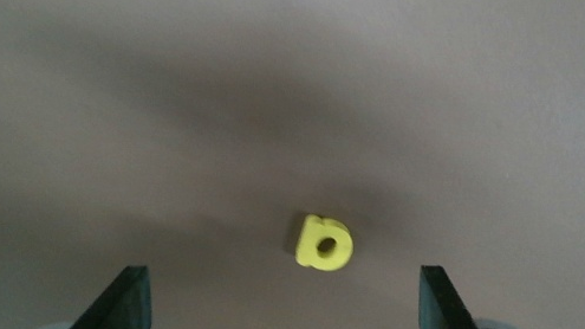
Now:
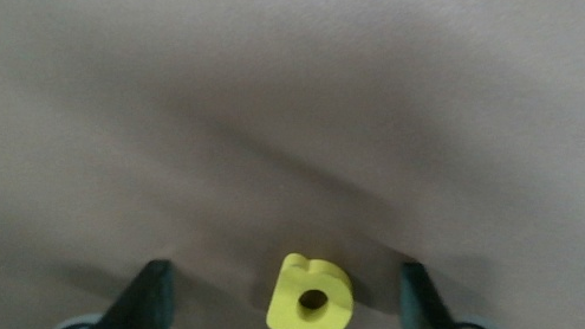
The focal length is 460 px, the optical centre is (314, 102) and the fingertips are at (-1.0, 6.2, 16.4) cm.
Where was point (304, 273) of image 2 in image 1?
[319, 226]
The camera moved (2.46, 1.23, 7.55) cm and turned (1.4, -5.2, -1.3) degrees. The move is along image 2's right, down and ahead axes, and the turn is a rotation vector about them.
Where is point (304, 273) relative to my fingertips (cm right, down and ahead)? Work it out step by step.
In image 1: (319, 226)
Lens distortion: small
With the camera's turn undone = (319, 226) rotated by (-1.4, 5.2, 1.3) degrees = (358, 239)
Shift in x = 358 − 304 = 54 px
Pixels from centre = 358 − 314 = 44 px
Depth = (focal length × move right − pixels from centre × move ahead) ÷ shift = (460 × 2.46 − 44 × 7.55) ÷ 54 = (1131.6 − 332.2) ÷ 54 = 799.4 ÷ 54 = 14.8 cm
Right of the camera = (x − centre x) × depth ÷ focal length = (304 − 314) × 14.8 ÷ 460 = -0.3 cm
Down from the camera = (y − centre y) × depth ÷ focal length = (273 − 102) × 14.8 ÷ 460 = 5.5 cm
From the fingertips = (right, down, depth) − fingertips = (-0.3, 5.5, 14.8) − (-1.0, 6.2, 16.4) = (0.7, -0.7, -1.6) cm
Between the fingers? yes
